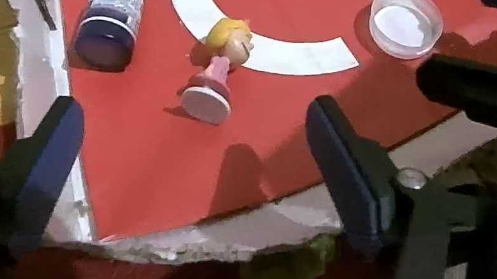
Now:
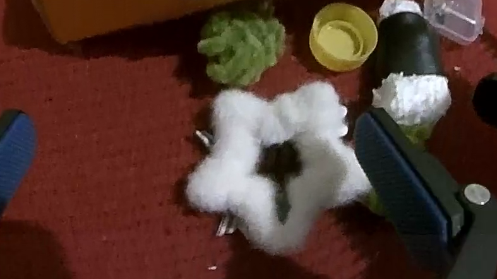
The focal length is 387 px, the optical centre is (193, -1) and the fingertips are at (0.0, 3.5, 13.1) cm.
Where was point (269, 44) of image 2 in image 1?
[321, 259]
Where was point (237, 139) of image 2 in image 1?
out of view
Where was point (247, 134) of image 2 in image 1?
out of view
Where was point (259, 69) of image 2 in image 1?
out of view
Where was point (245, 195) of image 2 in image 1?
out of view
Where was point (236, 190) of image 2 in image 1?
out of view
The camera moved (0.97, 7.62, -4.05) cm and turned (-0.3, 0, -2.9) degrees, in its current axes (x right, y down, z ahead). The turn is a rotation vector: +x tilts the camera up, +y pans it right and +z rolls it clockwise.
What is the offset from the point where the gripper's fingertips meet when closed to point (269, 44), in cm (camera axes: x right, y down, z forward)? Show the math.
Same point in image 1: (321, 259)
Lens distortion: too large to triangulate
Depth ≈ 14.6 cm
Right of the camera = (x - centre x) × depth / focal length = (269 - 193) × 14.6 / 387 = 2.9 cm
Down from the camera = (y - centre y) × depth / focal length = (44 - (-1)) × 14.6 / 387 = 1.7 cm
From the fingertips = (right, down, depth) - fingertips = (2.9, 1.7, 14.6) - (0.0, 3.5, 13.1) = (2.9, -1.8, 1.5) cm
Between the fingers? no
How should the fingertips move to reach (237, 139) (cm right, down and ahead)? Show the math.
Same point in image 1: out of view, so can't triangulate
Depth ≈ 13.0 cm
Right of the camera ≈ 1.5 cm
Down from the camera ≈ 4.9 cm
From the fingertips = (right, down, depth) - fingertips = (1.5, 4.9, 13.0) - (0.0, 3.5, 13.1) = (1.5, 1.4, -0.1) cm
Between the fingers? maybe
